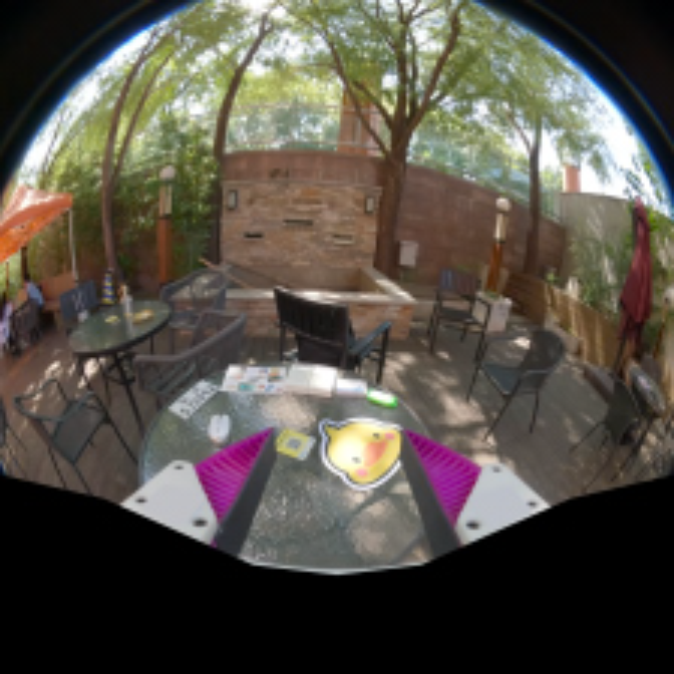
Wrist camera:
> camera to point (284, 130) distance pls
3.28 meters
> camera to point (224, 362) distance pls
1.12 meters
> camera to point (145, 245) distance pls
3.54 meters
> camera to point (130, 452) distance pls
1.11 meters
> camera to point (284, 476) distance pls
0.52 meters
